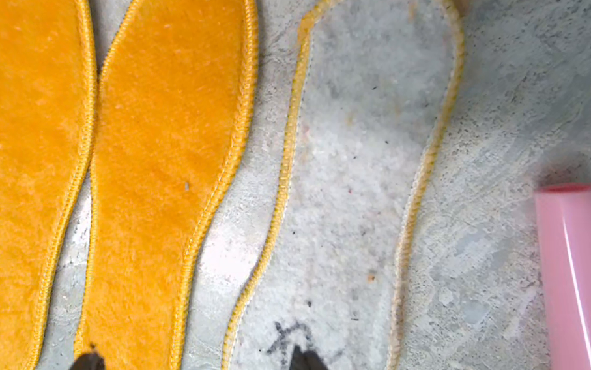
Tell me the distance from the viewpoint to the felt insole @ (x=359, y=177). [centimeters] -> That's 21.3 cm.
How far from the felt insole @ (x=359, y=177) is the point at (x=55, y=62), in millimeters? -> It's about 158 mm.
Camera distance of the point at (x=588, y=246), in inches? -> Maybe 7.8 in.
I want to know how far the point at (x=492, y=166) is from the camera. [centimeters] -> 21.3 cm from the camera.
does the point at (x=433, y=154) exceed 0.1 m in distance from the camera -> Yes.
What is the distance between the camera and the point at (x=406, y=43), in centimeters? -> The depth is 19.2 cm.
